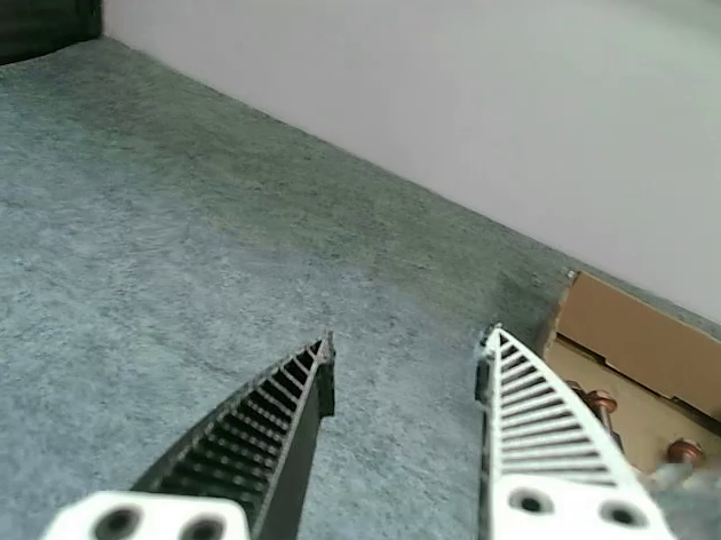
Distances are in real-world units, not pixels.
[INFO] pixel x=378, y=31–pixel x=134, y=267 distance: 29.1 cm.
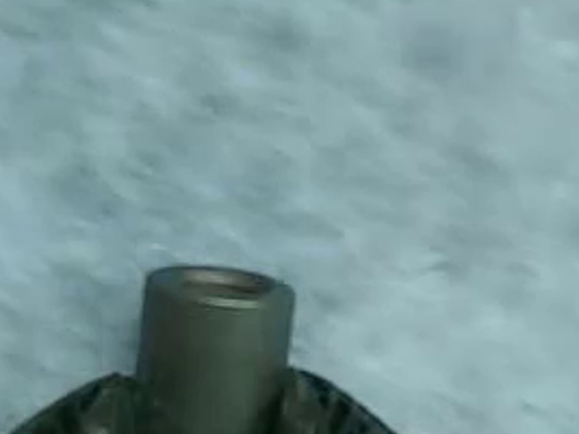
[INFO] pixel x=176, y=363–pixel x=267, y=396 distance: 1.2 cm.
